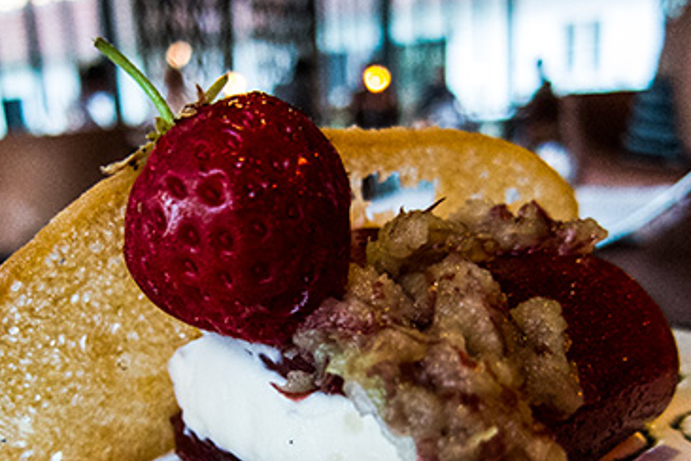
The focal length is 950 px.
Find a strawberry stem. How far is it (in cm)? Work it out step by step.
Position in the image: (138, 80)
Edge pixels: (101, 38), (174, 121)
Apparent size = √((174 − 101)² + (121 − 38)²) = 111 px
Actual size ≈ 1.5 cm
Distance from the camera = focal length × actual size ÷ apparent size = 950 × 1.5 ÷ 111 = 12.8 cm
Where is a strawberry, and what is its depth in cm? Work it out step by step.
Position in the image: (240, 218)
Edge pixels: (229, 97), (252, 339)
Apparent size = √((252 − 229)² + (339 − 97)²) = 243 px
Actual size ≈ 3.0 cm
Distance from the camera = focal length × actual size ÷ apparent size = 950 × 3.0 ÷ 243 = 11.7 cm
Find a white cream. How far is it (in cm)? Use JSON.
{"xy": [289, 426], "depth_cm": 13.0}
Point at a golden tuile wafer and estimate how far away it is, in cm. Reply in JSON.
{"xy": [114, 344], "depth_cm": 15.2}
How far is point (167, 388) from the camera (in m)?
0.160
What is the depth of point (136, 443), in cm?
15.8
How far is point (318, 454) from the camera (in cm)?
12.7
